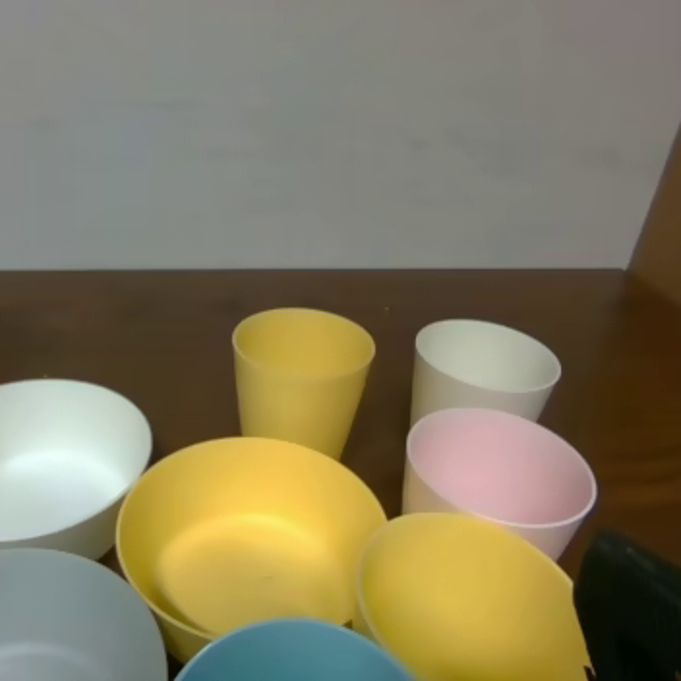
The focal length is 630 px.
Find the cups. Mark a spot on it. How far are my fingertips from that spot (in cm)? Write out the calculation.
Where the fingertips would meet: pixel (265, 576), depth ≈ 9.5 cm
Cups: pixel (302, 378), depth ≈ 31.1 cm
Ahead = object depth - fingertip depth = 31.1 - 9.5 = 21.6 cm
Right of the fingertips ≈ 1.8 cm
Down from the fingertips ≈ -1.9 cm
Distance = √(ahead² + right² + down²) = √(21.6² + 1.8² + (-1.9)²) = 21.8 cm
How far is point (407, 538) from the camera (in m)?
0.234
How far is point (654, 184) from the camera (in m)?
0.667
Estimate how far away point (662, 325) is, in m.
0.588
